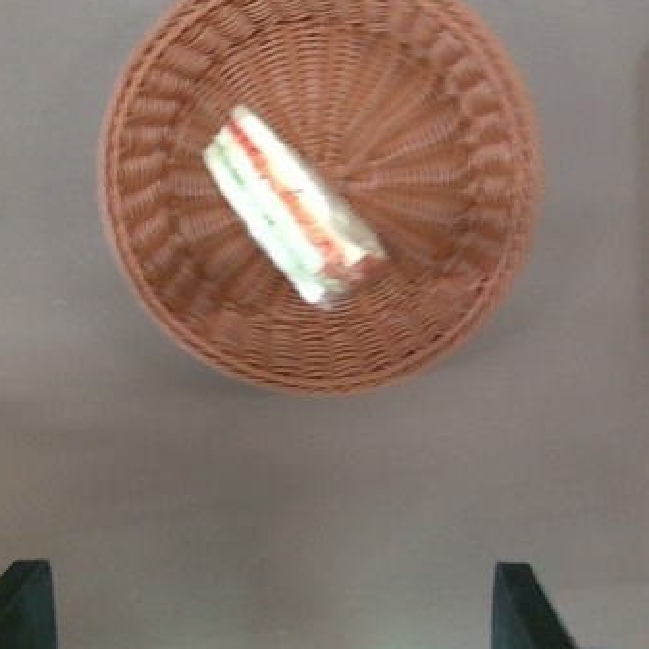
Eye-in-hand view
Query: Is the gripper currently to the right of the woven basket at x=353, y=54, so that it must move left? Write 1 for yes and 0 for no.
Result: 0
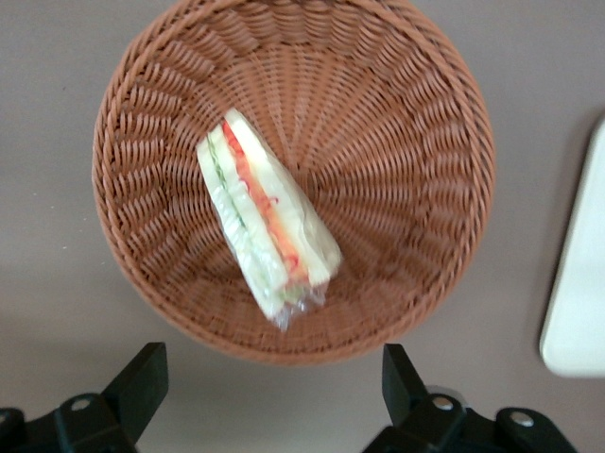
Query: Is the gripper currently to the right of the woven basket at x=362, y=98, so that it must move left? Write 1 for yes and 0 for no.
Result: 0
